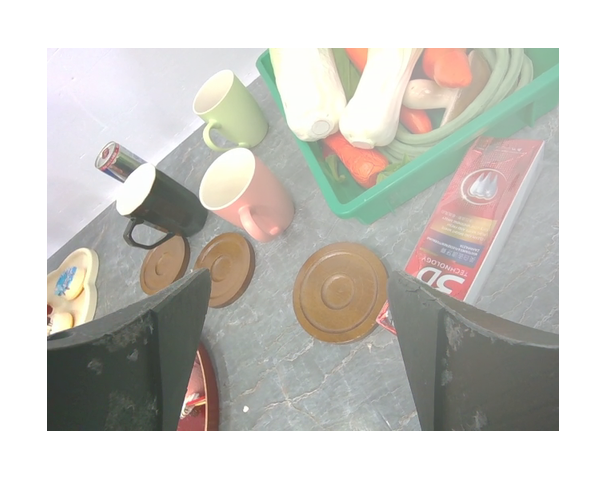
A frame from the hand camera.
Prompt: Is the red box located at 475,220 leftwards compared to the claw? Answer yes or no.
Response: no

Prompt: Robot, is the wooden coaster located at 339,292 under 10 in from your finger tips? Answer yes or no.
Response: yes

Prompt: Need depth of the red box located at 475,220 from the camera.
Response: approx. 10.1 in

